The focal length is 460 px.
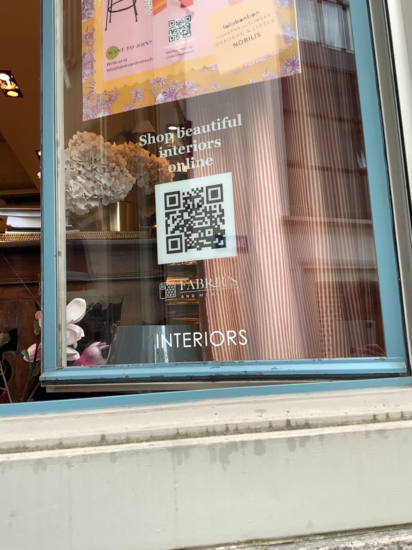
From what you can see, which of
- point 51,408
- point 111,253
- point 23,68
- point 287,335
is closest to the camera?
point 51,408

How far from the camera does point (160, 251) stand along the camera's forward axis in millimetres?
1162

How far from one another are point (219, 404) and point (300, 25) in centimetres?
107

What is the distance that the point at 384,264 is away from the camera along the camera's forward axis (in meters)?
0.94

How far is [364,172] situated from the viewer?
130 cm

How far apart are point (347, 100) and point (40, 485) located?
1246mm

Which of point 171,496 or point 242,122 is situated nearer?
point 171,496

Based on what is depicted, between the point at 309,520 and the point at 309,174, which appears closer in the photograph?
the point at 309,520

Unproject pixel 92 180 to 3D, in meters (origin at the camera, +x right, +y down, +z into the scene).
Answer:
(-0.36, -0.28, 1.44)

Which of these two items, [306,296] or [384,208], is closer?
[384,208]

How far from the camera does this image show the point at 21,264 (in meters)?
1.45

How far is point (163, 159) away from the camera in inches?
47.8

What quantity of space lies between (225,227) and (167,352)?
36 centimetres

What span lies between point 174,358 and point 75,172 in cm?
68

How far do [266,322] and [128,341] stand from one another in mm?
359

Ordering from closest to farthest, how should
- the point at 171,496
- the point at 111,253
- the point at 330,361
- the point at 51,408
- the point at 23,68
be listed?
the point at 171,496 → the point at 51,408 → the point at 330,361 → the point at 111,253 → the point at 23,68

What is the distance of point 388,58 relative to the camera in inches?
38.3

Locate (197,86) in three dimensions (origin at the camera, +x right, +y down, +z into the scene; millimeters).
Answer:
(-20, -470, 1175)

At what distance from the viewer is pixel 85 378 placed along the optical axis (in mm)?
1145

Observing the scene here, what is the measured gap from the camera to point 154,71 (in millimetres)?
1221

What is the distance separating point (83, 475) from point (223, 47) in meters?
1.02

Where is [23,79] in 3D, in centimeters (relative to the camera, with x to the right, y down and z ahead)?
(-141, -148, 357)

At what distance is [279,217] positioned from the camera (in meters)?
1.17
